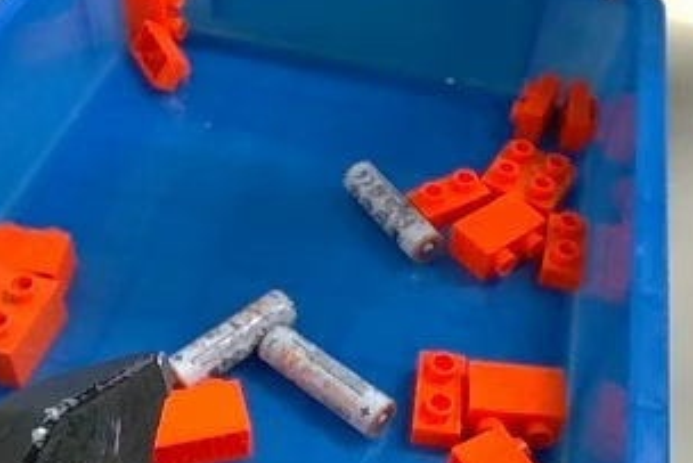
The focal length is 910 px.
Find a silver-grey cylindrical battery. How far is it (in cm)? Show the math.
Position in the image: (302, 361)
Endpoints: (264, 335), (387, 423)
Size in the image = √((387 − 264)² + (423 − 335)²) = 151 px
Actual size ≈ 4.6 cm
Depth = focal length × actual size ÷ size in the image = 910 × 4.6 ÷ 151 = 27.7 cm
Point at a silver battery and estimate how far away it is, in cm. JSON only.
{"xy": [217, 350], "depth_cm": 27.0}
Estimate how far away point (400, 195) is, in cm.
32.6
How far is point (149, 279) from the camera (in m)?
0.301
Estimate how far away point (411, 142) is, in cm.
36.1
